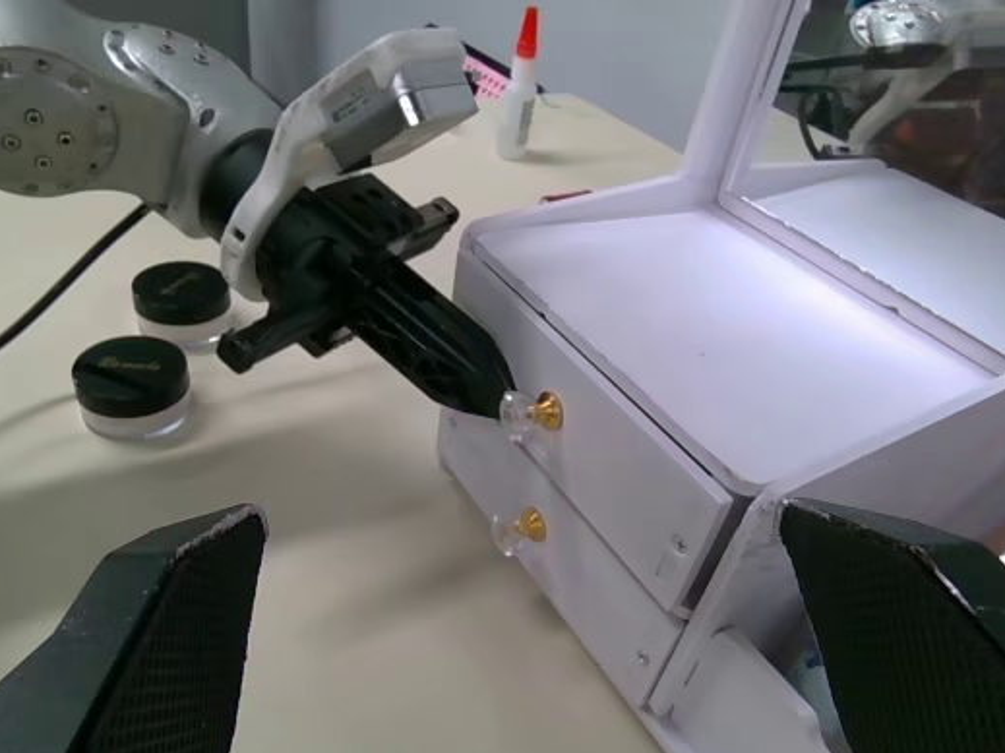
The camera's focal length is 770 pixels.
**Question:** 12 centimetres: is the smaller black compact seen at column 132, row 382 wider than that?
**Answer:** No

